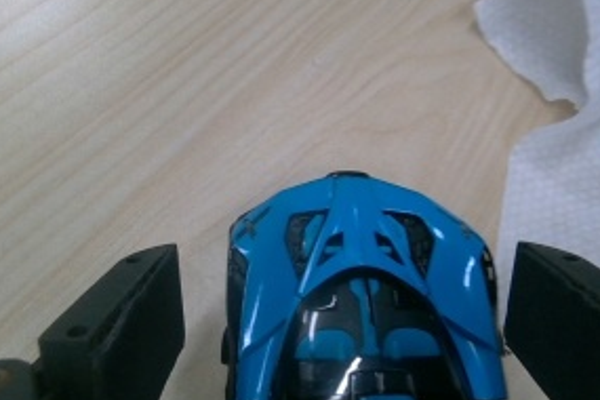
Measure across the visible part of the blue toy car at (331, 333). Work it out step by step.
True span ~ 6.5 cm
Endpoints: (224, 333), (497, 333)
Span in the image = 497 - 224 = 273 px
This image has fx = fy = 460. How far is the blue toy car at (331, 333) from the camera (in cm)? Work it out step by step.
Distance = focal length * true span / span in the image = 460 * 6.5 / 273 = 11.0 cm
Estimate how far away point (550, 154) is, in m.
0.150
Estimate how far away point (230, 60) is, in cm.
15.7
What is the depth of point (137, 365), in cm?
7.4
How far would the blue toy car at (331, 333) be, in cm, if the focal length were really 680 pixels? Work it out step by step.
Distance = focal length * true span / span in the image = 680 * 6.5 / 273 = 16.2 cm
